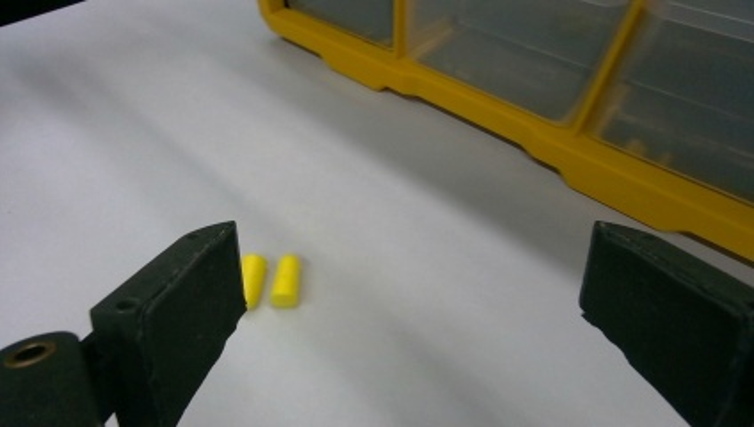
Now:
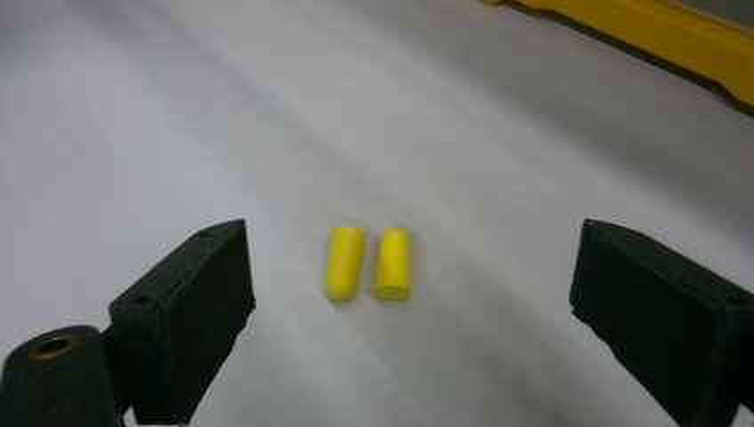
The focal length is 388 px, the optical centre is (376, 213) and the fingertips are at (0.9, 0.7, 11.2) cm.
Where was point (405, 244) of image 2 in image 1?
[295, 266]
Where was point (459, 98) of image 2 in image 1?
[348, 160]
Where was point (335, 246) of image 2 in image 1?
[242, 269]
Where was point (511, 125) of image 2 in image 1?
[386, 179]
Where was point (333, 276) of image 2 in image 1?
[245, 292]
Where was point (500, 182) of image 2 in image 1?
[375, 220]
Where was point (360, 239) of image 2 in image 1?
[262, 264]
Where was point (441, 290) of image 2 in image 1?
[324, 299]
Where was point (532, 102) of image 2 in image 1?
[403, 162]
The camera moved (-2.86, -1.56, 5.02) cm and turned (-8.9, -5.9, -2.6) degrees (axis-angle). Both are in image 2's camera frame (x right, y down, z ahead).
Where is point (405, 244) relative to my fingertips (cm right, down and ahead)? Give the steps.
Same point in image 1: (295, 266)
Lens distortion: small
Corrected for the turn = (295, 266) rotated by (8.9, 5.9, 2.6) degrees = (336, 202)
Shift in x = 336 - 405 = -69 px
Pixels from centre = 336 - 376 = -40 px
Depth = (focal length * move right - pixels from centre * move ahead) / shift = (388 * (-2.86) - (-40) * 5.02) / (-69) = (-1109.68 - (-200.8)) / (-69) = -908.88 / (-69) = 13.2 cm
Right of the camera = (x - centre x) * depth / focal length = (405 - 376) * 13.2 / 388 = 1.0 cm
Down from the camera = (y - centre y) * depth / focal length = (244 - 213) * 13.2 / 388 = 1.1 cm
Offset = (right, down, depth) - fingertips = (1.0, 1.1, 13.2) - (0.9, 0.7, 11.2) = (0.1, 0.4, 2.0) cm
Between the fingers? no
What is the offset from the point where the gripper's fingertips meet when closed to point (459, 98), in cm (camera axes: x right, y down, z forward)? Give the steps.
Same point in image 1: (348, 160)
Lens distortion: small
Corrected for the turn = (348, 160) rotated by (8.9, 5.9, 2.6) degrees = (392, 97)
Shift in x = 392 - 459 = -67 px
Pixels from centre = 392 - 376 = 16 px
Depth = (focal length * move right - pixels from centre * move ahead) / shift = (388 * (-2.86) - 16 * 5.02) / (-67) = (-1109.68 - 80.32) / (-67) = -1190 / (-67) = 17.8 cm
Right of the camera = (x - centre x) * depth / focal length = (459 - 376) * 17.8 / 388 = 3.8 cm
Down from the camera = (y - centre y) * depth / focal length = (98 - 213) * 17.8 / 388 = -5.3 cm
Offset = (right, down, depth) - fingertips = (3.8, -5.3, 17.8) - (0.9, 0.7, 11.2) = (2.9, -6.0, 6.6) cm
Between the fingers? no
